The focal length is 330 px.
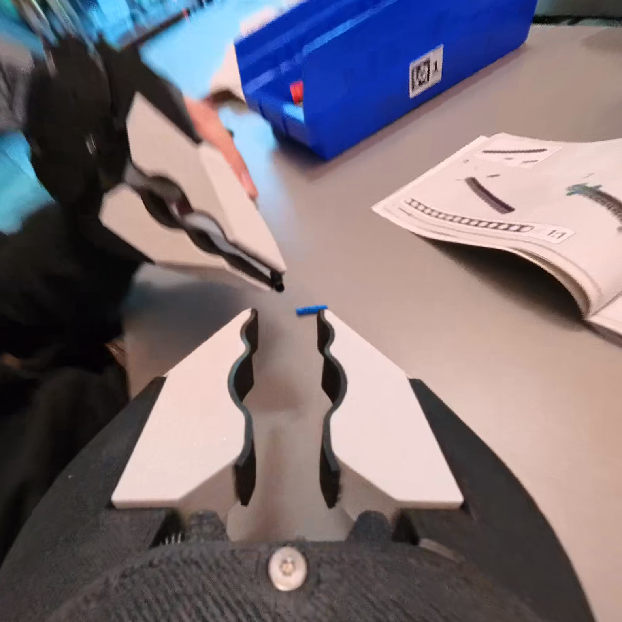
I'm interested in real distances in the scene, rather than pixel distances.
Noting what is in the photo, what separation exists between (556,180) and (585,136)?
8.4cm

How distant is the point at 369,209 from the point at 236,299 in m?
0.14

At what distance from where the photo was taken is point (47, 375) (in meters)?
0.30

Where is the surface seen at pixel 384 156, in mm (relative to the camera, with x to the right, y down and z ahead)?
(73, -156, 362)

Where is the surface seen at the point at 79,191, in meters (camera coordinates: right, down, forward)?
(-0.123, -0.062, 0.170)

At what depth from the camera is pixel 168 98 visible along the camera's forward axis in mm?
150

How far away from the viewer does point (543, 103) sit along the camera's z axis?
0.34 m

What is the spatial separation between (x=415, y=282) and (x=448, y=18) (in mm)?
288

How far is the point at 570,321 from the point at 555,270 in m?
0.03

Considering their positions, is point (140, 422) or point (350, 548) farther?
point (140, 422)

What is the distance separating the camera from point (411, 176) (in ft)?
1.06

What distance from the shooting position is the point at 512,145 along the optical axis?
30.6 cm

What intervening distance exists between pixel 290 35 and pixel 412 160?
0.931 ft

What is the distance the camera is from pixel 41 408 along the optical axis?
227mm

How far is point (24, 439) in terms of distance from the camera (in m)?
0.20

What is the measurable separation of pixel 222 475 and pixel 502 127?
0.38 meters

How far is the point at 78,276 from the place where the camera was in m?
0.29

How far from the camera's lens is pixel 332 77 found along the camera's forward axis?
33.2cm

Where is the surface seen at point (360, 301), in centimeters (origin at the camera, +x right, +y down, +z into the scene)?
(3.5, -0.5, 24.4)
